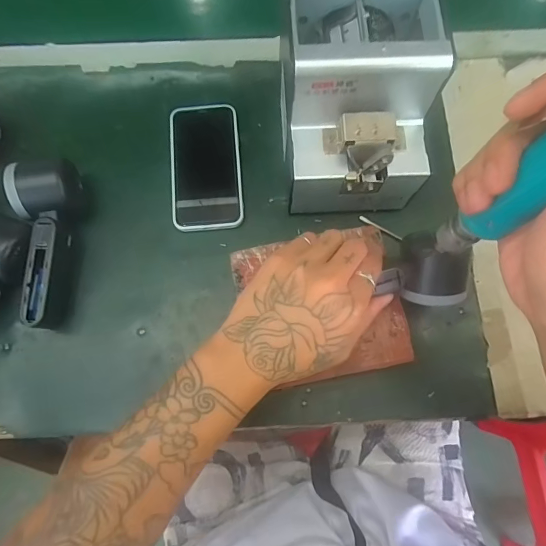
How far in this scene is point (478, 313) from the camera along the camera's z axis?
389 millimetres

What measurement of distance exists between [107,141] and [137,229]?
0.111 metres

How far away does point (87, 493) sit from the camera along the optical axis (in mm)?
250

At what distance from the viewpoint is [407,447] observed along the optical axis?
0.502 meters

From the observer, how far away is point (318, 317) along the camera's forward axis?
26.9 cm

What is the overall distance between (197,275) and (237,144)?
15.3cm

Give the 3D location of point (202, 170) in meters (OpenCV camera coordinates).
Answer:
(-0.077, -0.111, 0.423)

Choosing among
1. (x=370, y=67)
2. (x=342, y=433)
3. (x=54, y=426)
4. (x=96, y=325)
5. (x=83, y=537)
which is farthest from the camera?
(x=342, y=433)

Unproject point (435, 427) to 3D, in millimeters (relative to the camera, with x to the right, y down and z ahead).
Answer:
(215, 203, 514)

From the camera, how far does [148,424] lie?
26.5 cm

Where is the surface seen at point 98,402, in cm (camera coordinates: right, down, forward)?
(-17.2, 12.8, 38.4)

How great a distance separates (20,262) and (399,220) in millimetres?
380

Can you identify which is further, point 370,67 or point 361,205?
point 361,205

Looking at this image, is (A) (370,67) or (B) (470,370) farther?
(B) (470,370)

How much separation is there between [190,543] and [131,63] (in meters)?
0.570

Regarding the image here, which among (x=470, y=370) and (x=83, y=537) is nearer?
(x=83, y=537)

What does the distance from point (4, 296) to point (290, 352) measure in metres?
0.293

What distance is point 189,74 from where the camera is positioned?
0.456 m

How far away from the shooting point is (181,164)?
425mm

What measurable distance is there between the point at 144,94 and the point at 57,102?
0.320ft

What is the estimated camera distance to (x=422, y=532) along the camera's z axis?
435mm

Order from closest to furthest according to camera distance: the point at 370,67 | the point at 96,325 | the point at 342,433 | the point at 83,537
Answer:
the point at 83,537 → the point at 370,67 → the point at 96,325 → the point at 342,433

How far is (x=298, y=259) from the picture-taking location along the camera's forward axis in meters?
0.285
